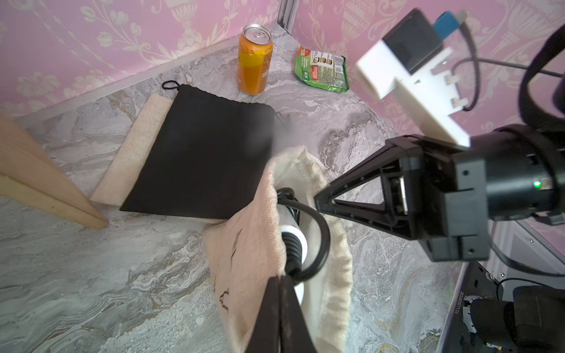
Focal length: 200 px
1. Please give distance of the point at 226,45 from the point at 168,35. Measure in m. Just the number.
0.139
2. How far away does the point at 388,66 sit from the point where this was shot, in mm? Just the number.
134
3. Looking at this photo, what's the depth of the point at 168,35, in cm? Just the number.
41.8
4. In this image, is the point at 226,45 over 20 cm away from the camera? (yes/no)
yes
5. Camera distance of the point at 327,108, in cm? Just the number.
49.6
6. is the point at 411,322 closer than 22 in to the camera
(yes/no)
yes
